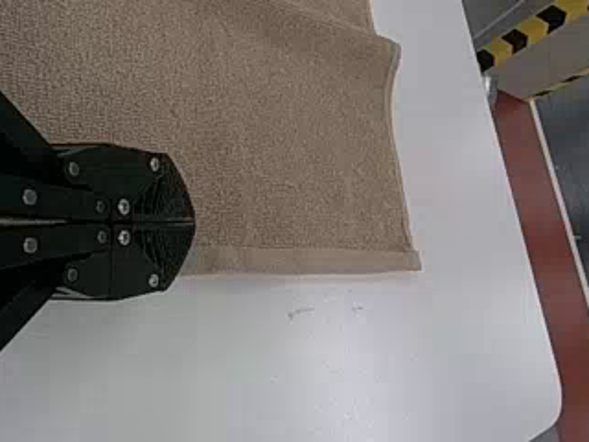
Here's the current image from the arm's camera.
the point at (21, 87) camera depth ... 8 inches
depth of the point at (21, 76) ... 8 inches
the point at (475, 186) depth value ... 16 inches
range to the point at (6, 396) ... 7 inches
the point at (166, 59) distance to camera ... 10 inches
